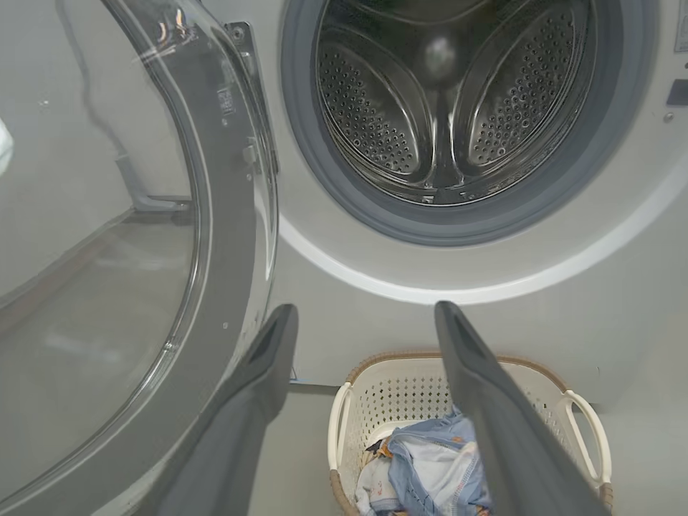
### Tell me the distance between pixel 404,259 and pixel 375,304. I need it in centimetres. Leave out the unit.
7.1

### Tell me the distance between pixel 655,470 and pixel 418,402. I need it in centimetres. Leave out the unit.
33.2

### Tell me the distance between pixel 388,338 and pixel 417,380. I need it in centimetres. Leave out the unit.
6.8

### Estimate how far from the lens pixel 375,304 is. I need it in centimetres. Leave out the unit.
45.4

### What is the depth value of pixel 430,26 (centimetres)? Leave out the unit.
46.8

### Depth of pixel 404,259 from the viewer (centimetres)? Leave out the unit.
43.5

